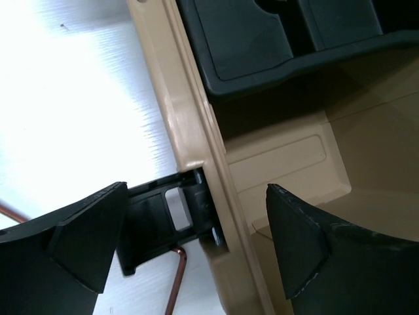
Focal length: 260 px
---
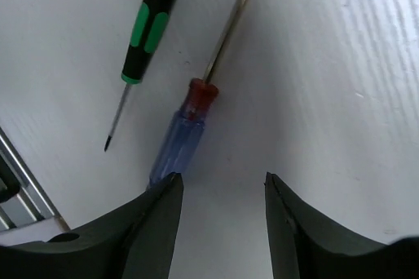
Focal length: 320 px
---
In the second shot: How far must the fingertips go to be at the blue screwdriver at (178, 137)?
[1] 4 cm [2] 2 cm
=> [1] 4 cm
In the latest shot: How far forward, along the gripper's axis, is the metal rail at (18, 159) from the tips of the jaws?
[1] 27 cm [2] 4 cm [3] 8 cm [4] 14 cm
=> [2] 4 cm
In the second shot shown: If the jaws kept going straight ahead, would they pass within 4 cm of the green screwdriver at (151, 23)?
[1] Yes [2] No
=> [2] No
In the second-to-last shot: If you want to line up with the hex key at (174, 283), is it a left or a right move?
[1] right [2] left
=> [2] left
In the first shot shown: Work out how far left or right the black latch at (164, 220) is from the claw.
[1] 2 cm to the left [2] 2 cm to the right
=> [1] 2 cm to the left
